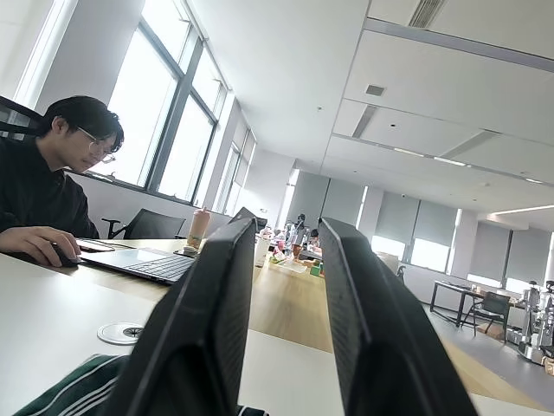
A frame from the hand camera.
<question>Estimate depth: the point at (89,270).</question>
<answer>0.576 metres</answer>
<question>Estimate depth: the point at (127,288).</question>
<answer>0.537 metres</answer>
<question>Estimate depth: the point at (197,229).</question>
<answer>1.145 metres</answer>
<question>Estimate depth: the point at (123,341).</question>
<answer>0.338 metres</answer>
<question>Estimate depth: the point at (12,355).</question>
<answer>0.252 metres</answer>
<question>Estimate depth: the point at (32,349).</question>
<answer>0.273 metres</answer>
